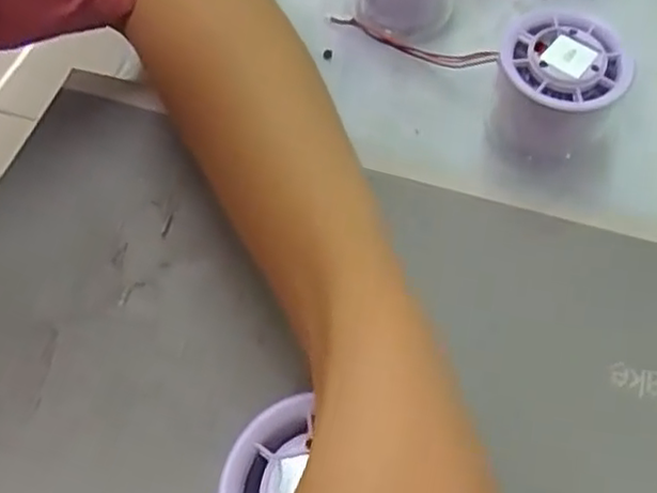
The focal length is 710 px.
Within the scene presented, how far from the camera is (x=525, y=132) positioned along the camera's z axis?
0.332 m

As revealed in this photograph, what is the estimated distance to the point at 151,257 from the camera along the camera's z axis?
31.3 centimetres

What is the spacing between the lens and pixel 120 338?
29.7 cm

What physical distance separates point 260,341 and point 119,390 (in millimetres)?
55

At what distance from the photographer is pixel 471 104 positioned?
0.342 metres

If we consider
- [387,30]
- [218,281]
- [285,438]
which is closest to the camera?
[285,438]

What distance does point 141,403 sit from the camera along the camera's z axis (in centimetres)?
28.7

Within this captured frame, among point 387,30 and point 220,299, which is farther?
point 387,30

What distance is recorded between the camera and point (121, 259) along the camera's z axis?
0.314 m

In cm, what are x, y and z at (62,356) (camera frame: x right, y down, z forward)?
(-10.3, 4.2, 29.7)

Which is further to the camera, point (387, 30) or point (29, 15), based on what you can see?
point (387, 30)

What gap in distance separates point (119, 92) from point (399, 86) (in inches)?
5.42

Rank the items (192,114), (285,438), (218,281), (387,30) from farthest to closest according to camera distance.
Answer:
(387,30) → (218,281) → (192,114) → (285,438)

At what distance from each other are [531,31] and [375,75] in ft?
0.294

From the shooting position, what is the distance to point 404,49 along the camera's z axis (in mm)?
358

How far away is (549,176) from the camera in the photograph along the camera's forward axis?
326mm

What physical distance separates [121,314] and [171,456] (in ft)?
0.196

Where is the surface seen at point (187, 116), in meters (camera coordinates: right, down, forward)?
(-0.054, -0.051, 0.281)

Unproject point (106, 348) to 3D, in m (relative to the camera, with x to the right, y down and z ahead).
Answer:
(-0.086, 0.039, 0.296)

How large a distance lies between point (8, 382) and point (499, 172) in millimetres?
223

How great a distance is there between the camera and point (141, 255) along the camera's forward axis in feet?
1.028

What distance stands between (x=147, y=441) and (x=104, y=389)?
0.026 meters
